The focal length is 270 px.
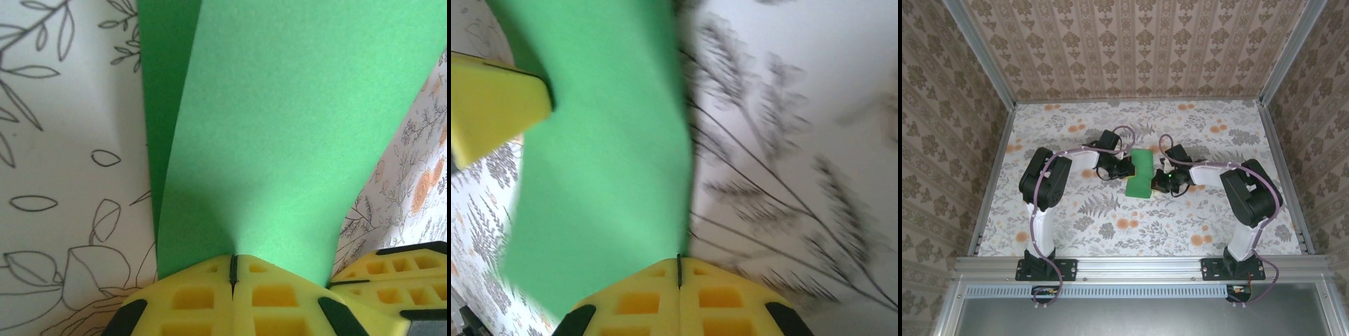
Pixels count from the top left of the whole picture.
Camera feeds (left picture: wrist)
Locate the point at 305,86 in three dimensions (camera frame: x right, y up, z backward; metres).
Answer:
(0.025, 0.026, -0.086)

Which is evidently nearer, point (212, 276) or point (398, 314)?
point (212, 276)

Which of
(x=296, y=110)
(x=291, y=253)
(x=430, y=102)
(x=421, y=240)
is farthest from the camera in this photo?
(x=421, y=240)

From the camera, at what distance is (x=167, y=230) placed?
73mm

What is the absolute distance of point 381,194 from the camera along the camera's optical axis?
0.172m

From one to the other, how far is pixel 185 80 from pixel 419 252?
15.9 centimetres

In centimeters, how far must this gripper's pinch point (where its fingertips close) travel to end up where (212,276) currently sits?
2.1

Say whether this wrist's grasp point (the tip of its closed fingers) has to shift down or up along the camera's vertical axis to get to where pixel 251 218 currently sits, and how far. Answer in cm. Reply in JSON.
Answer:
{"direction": "up", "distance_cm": 1.8}

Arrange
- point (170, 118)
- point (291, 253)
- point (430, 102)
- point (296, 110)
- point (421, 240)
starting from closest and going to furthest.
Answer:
point (170, 118)
point (296, 110)
point (291, 253)
point (430, 102)
point (421, 240)

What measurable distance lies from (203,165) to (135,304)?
0.120 feet

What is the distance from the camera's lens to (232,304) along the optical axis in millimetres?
61

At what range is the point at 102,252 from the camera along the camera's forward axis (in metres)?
0.063

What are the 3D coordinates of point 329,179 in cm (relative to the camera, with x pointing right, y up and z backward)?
(4.4, -0.5, -11.6)

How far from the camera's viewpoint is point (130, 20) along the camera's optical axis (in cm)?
5.5

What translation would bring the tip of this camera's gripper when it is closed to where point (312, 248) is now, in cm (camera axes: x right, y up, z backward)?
(3.9, -0.3, -3.3)

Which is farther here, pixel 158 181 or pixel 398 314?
pixel 398 314

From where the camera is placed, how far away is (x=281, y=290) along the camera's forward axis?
0.230 feet

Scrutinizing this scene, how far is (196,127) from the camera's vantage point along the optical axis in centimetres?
6.8

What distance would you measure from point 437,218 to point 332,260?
0.798 feet

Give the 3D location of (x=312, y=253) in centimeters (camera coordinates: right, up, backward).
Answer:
(4.1, -4.0, -12.8)

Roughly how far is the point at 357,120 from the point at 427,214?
0.222m

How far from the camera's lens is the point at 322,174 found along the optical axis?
111 millimetres

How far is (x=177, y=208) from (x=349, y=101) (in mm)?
79

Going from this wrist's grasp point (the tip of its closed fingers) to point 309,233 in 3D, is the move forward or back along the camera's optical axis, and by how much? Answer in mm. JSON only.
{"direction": "forward", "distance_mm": 27}

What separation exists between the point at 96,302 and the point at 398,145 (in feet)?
0.599

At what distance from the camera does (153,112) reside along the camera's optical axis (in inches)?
2.45

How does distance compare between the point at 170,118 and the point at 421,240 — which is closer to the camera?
the point at 170,118
